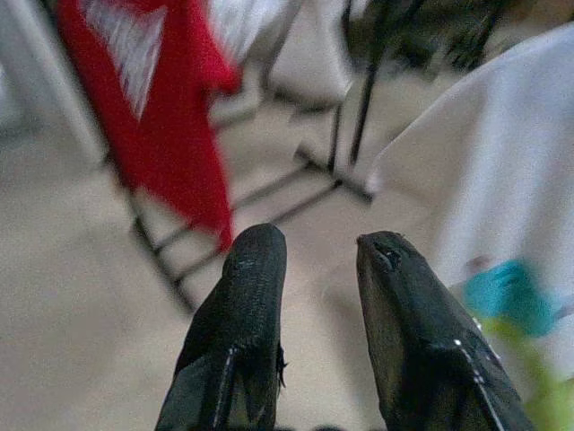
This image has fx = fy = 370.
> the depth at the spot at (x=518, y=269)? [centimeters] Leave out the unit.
33.0
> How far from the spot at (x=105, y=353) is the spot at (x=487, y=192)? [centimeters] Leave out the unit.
85.1
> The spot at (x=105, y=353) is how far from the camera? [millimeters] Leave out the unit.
827
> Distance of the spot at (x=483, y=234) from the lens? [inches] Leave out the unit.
13.1
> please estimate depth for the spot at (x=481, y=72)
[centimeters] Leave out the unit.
28.8
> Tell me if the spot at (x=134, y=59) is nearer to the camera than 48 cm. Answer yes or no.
No.
